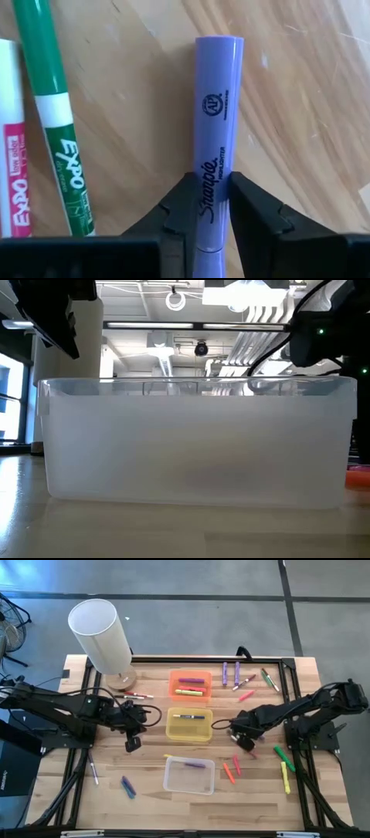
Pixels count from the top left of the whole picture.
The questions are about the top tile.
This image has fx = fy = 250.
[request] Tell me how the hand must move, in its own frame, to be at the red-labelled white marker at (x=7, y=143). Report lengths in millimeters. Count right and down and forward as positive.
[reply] (-73, -25, -17)
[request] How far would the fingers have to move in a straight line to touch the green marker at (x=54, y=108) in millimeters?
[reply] 68
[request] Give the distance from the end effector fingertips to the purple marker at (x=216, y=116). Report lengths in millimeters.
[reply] 34
